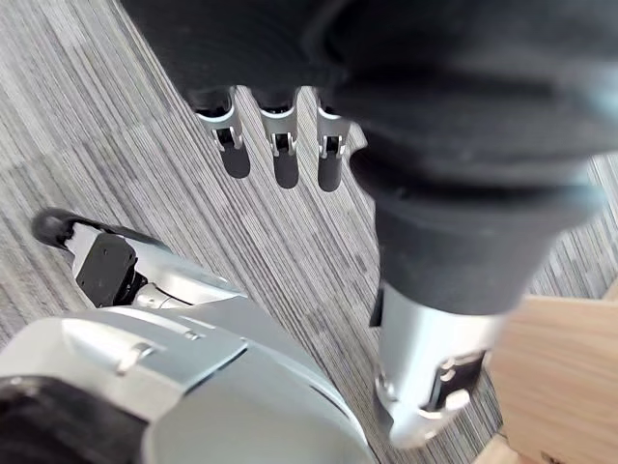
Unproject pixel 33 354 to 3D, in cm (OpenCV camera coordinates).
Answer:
(-7.3, 2.9, 7.4)

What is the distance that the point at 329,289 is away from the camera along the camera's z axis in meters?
0.627

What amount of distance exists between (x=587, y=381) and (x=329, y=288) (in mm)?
500

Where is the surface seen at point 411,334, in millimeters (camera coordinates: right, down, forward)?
(20, 20, 62)

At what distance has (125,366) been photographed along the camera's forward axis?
7.5 centimetres

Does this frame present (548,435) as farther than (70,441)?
Yes

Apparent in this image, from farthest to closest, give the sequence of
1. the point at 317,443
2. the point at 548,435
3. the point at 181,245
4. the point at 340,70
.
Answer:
the point at 548,435 → the point at 181,245 → the point at 317,443 → the point at 340,70

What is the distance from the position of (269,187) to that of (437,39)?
573mm

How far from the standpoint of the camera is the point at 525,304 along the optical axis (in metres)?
0.591

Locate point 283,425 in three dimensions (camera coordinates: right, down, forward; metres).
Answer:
(-0.009, 0.048, 0.076)

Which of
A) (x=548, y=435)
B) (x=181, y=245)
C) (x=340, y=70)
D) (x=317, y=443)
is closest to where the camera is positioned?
(x=340, y=70)

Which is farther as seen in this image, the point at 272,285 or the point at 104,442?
the point at 272,285

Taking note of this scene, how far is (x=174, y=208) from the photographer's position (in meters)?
0.512

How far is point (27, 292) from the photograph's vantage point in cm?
41.7

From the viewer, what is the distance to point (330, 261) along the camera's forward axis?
0.635 m

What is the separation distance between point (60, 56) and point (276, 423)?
65.0 centimetres

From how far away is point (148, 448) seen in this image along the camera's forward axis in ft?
0.188

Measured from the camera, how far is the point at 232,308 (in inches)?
7.13

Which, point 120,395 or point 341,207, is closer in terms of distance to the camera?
point 120,395

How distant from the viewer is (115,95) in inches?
19.20

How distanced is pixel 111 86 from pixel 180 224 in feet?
0.824
